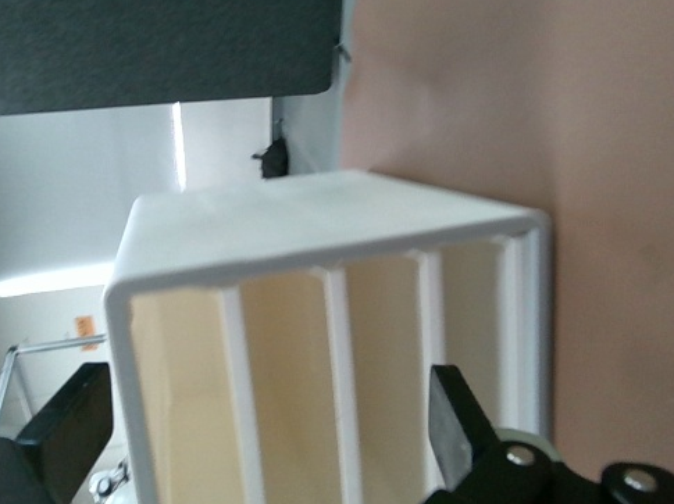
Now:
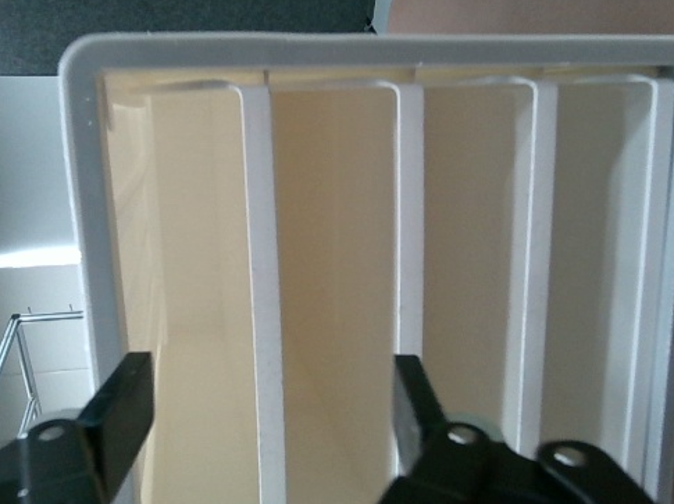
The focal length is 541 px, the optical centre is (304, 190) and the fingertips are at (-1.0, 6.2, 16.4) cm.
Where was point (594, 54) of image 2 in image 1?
[462, 234]
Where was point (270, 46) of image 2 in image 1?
[236, 267]
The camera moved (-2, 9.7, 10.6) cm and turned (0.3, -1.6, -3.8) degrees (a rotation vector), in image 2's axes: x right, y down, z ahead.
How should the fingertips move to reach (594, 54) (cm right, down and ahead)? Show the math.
In image 1: (462, 234)
Lens distortion: small
Corrected for the turn = (462, 234) rotated by (-0.3, 1.6, 3.8) degrees = (475, 248)
Disparity in y = 248 - 54 = 194 px
Pixels from centre = 248 - 190 = 58 px
Depth = (focal length · move down - pixels from centre · move ahead) / disparity = (541 · 9.7 - 58 · 10.6) / 194 = (5247.7 - 614.8) / 194 = 4632.9 / 194 = 23.9 cm
Right of the camera = (x - centre x) · depth / focal length = (594 - 304) · 23.9 / 541 = 12.8 cm
Down from the camera = (y - centre y) · depth / focal length = (54 - 190) · 23.9 / 541 = -6.0 cm
Offset = (right, down, depth) - fingertips = (12.8, -6.0, 23.9) - (-1.0, 6.2, 16.4) = (13.8, -12.2, 7.5) cm
Is that point where the fingertips would close? no
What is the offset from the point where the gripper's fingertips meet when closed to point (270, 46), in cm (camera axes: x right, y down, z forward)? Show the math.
In image 1: (236, 267)
Lens distortion: small
Corrected for the turn = (236, 267) rotated by (-0.3, 1.6, 3.8) degrees = (246, 265)
Disparity in y = 265 - 46 = 219 px
Pixels from centre = 265 - 190 = 75 px
Depth = (focal length · move down - pixels from centre · move ahead) / disparity = (541 · 9.7 - 75 · 10.6) / 219 = (5247.7 - 795) / 219 = 4452.7 / 219 = 20.3 cm
Right of the camera = (x - centre x) · depth / focal length = (270 - 304) · 20.3 / 541 = -1.3 cm
Down from the camera = (y - centre y) · depth / focal length = (46 - 190) · 20.3 / 541 = -5.4 cm
Offset = (right, down, depth) - fingertips = (-1.3, -5.4, 20.3) - (-1.0, 6.2, 16.4) = (-0.3, -11.6, 3.9) cm
Is that point where the fingertips would close? no
